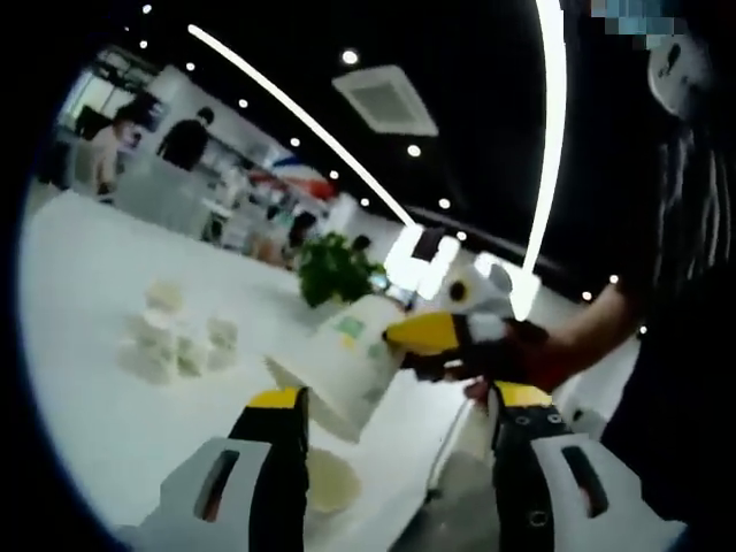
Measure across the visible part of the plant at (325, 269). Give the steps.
Real size ≈ 24.8 cm
Endpoints: (298, 273), (371, 263)
Size in pixels = √((371 − 298)² + (273 − 263)²) = 74 px
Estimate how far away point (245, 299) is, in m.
0.630
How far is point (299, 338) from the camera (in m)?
0.610
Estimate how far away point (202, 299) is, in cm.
46.0
